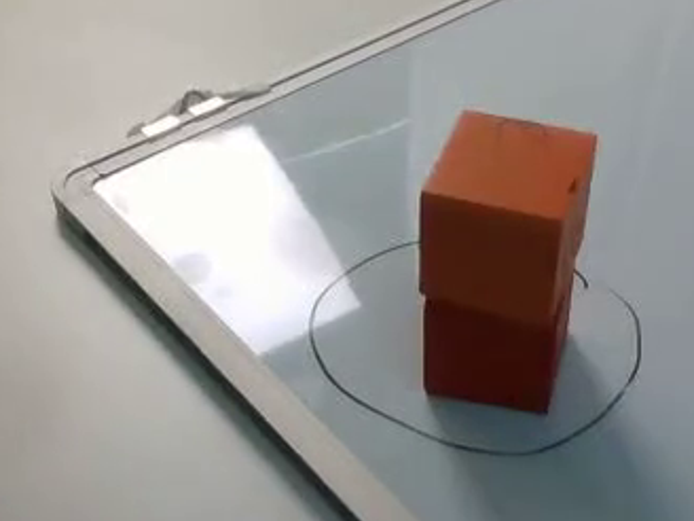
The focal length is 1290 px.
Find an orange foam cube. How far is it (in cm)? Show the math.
Location: (508, 189)
Edges: (484, 310), (519, 120)
Size in pixels = √((519 − 484)² + (310 − 120)²) = 193 px
Real size ≈ 6.7 cm
Depth = focal length × real size ÷ size in pixels = 1290 × 6.7 ÷ 193 = 44.8 cm
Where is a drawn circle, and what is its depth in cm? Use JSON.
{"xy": [367, 352], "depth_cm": 52.3}
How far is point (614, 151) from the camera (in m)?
0.606
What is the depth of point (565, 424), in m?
0.492
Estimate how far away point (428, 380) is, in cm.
49.8
